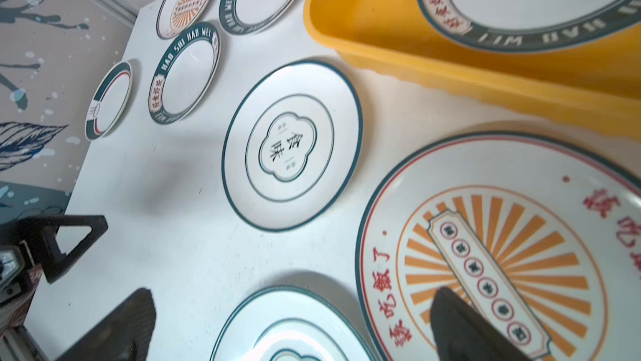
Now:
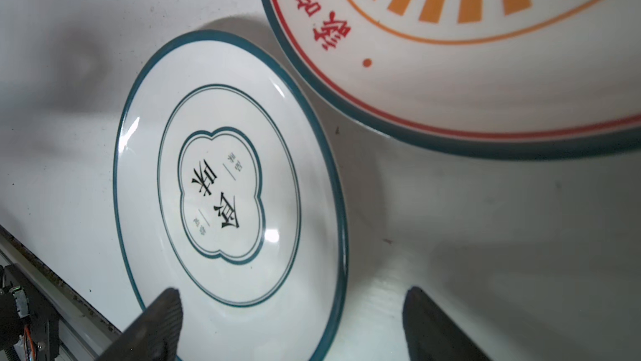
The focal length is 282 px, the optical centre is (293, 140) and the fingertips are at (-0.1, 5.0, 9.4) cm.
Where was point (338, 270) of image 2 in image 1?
out of view
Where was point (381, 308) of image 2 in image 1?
out of view
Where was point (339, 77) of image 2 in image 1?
out of view
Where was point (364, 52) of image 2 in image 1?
[420, 357]
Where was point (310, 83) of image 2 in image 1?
out of view
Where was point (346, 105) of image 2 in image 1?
out of view
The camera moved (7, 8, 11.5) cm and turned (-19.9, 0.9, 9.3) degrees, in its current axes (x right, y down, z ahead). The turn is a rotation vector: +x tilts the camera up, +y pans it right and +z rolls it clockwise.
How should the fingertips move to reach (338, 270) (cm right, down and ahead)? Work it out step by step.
In image 1: out of view, so can't triangulate
Depth by eye ≈ 10.8 cm
Right of the camera ≈ 1.7 cm
Down from the camera ≈ 4.7 cm
From the fingertips = (right, down, depth) − fingertips = (1.7, 4.7, 10.8) − (-0.1, 5.0, 9.4) = (1.8, -0.3, 1.4) cm
Would closing now pinch that exact spot? maybe
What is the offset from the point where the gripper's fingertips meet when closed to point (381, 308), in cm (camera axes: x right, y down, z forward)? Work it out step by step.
In image 1: out of view, so can't triangulate
Depth by eye ≈ 11.6 cm
Right of the camera ≈ 3.6 cm
Down from the camera ≈ 6.5 cm
From the fingertips = (right, down, depth) − fingertips = (3.6, 6.5, 11.6) − (-0.1, 5.0, 9.4) = (3.7, 1.5, 2.2) cm
Would closing now pinch that exact spot? no
